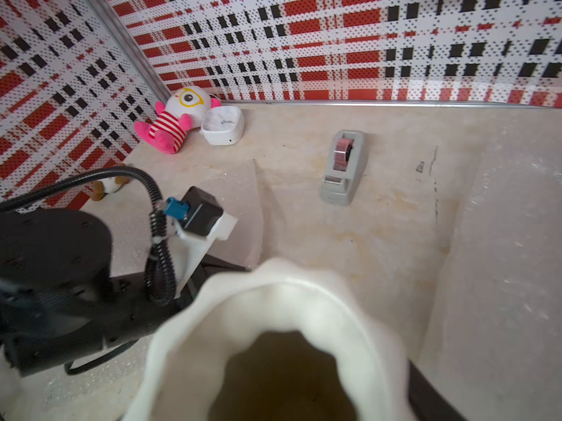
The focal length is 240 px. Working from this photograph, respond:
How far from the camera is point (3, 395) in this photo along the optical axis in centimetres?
38.7

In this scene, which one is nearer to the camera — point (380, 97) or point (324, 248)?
point (324, 248)

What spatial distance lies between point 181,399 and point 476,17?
0.551 meters

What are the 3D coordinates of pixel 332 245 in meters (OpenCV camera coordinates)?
(0.080, 0.050, 0.366)

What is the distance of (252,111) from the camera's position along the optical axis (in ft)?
2.133

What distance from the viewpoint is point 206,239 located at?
0.234 metres

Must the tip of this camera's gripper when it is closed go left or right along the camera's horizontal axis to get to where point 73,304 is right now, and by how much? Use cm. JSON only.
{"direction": "left", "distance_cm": 14.0}

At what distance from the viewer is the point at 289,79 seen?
22.64 inches

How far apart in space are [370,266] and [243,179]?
0.298m

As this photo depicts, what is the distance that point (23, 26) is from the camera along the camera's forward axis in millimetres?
512

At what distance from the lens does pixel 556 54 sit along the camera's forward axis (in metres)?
0.349

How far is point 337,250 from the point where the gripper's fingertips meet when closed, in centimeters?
27.6

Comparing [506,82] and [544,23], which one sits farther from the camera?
[506,82]

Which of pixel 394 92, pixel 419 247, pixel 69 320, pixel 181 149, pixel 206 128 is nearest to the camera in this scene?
pixel 69 320

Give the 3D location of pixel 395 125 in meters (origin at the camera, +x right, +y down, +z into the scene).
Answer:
(0.233, -0.162, 0.473)

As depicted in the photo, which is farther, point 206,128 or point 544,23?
point 206,128

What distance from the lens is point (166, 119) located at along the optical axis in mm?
585

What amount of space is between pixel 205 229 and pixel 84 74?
0.676 meters

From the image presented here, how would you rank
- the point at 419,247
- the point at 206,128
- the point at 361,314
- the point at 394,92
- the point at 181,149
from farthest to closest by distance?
the point at 181,149 → the point at 206,128 → the point at 394,92 → the point at 419,247 → the point at 361,314

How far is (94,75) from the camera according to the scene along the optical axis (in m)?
0.633

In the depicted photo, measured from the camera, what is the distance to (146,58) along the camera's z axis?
0.719m

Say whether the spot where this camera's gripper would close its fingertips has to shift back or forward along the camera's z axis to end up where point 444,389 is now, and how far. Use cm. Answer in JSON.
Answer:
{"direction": "forward", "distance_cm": 14.2}

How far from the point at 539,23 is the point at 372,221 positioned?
1.178 ft

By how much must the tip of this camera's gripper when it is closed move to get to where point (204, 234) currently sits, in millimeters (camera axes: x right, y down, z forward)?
(-76, -27, 136)

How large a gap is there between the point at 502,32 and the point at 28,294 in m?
0.621

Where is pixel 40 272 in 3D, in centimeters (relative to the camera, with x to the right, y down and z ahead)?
(-14.3, 3.5, 14.4)

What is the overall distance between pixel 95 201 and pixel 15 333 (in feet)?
1.793
